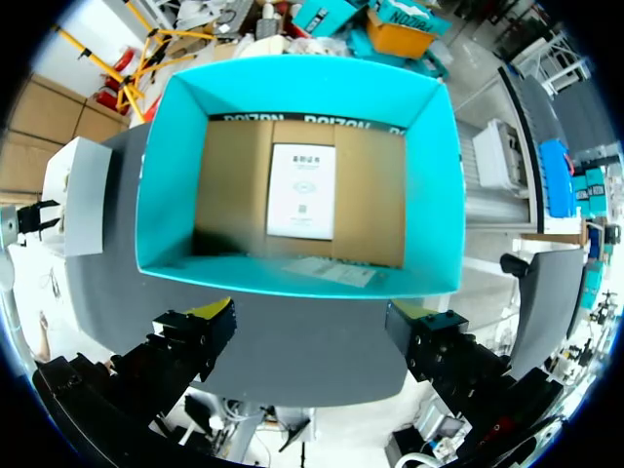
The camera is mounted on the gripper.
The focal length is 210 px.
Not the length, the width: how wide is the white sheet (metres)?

~0.111 metres

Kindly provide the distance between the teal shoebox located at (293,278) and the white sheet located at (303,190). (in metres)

~0.165 metres

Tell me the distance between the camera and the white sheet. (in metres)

~0.345 metres

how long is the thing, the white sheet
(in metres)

~0.166 metres

